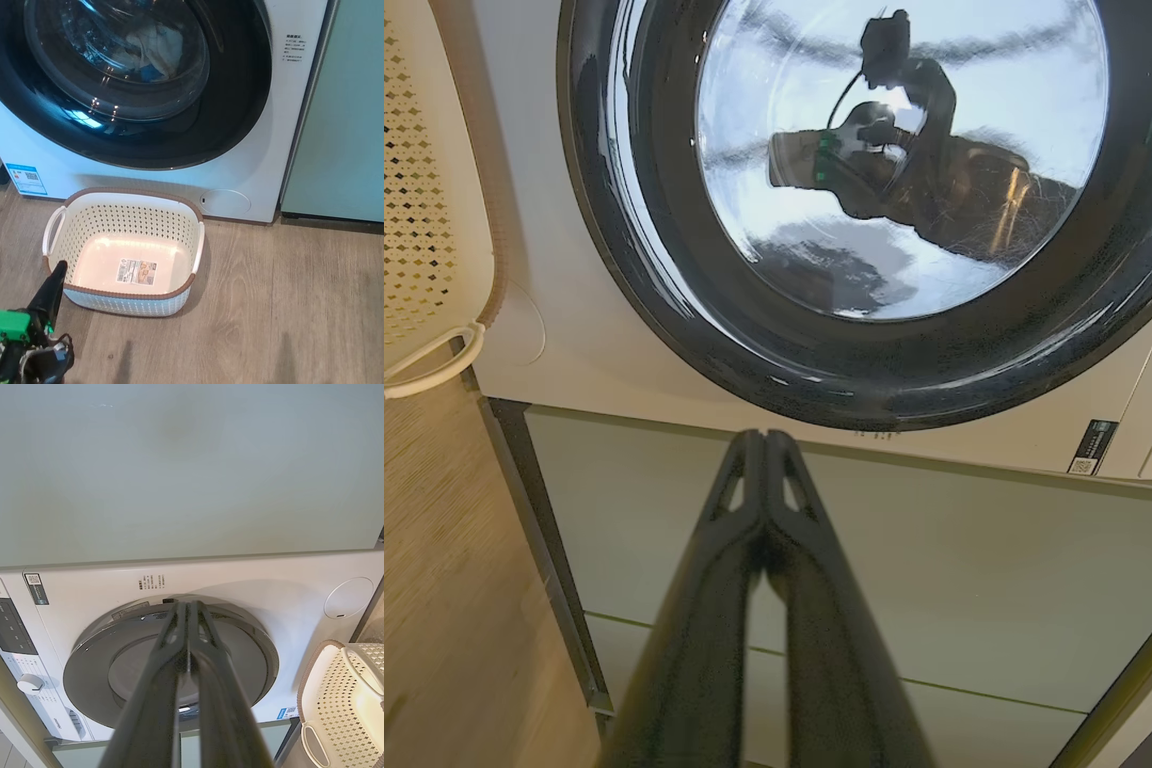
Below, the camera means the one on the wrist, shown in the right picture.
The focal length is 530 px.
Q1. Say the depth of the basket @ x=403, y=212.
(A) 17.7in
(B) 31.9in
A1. A

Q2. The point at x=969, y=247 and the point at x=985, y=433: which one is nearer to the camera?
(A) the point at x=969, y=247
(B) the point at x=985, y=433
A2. A

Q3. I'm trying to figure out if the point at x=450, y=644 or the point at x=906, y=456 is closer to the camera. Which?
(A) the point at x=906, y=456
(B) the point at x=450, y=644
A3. A

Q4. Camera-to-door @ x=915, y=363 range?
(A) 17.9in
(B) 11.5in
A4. A

